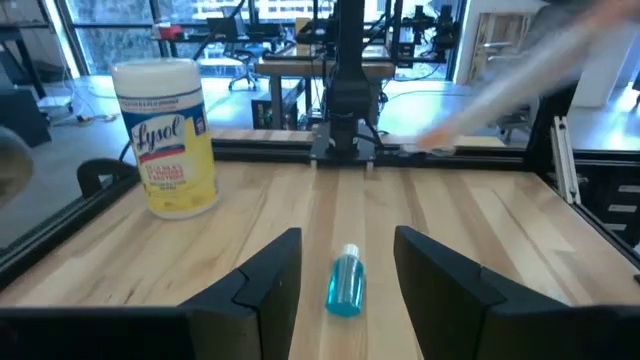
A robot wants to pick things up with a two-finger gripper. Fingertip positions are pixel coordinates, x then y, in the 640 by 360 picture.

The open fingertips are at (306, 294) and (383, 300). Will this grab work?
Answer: Yes

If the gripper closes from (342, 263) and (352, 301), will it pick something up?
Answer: No

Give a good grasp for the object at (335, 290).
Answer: [[321, 278], [373, 284]]

